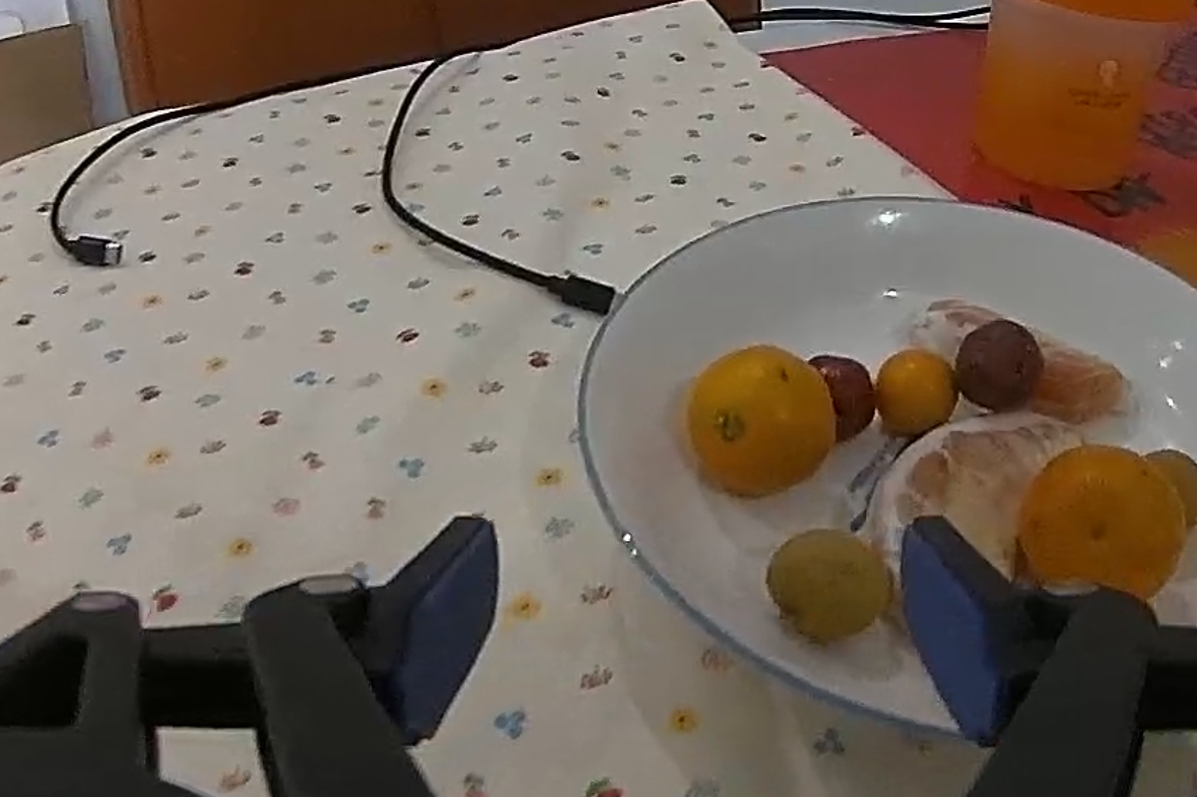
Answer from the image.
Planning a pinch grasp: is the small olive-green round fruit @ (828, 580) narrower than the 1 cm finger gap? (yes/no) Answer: No.
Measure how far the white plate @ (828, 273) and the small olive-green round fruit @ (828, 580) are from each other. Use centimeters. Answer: Around 12.1 cm.
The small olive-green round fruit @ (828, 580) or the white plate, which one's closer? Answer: The small olive-green round fruit.
